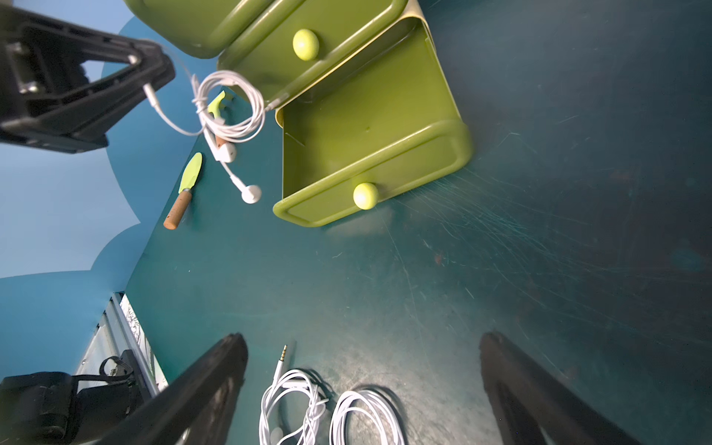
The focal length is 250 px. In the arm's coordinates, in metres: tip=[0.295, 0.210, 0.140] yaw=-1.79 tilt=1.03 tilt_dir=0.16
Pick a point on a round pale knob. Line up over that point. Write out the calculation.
Round pale knob: at (305, 42)
Where the gripper would land: (443, 348)
Error right in the picture ≈ -0.056 m
Error up in the picture ≈ 0.229 m
Picture right, in the arm's axes = (cos(yaw), sin(yaw)) = (cos(-1.79), sin(-1.79)) = (-0.217, -0.976)
Picture up, in the arm's axes = (-sin(yaw), cos(yaw)) = (0.976, -0.217)
Move = error right × picture right + error up × picture up = -0.056 × (-0.217, -0.976) + 0.229 × (0.976, -0.217) = (0.236, 0.005) m
Target = tip + move = (0.295, 0.210) + (0.236, 0.005) = (0.531, 0.215) m
Distance to move = √(0.236² + 0.005²) = 0.236 m
Lined up to begin with (within 0.02 m)? 0.236 ≥ 0.02, so no
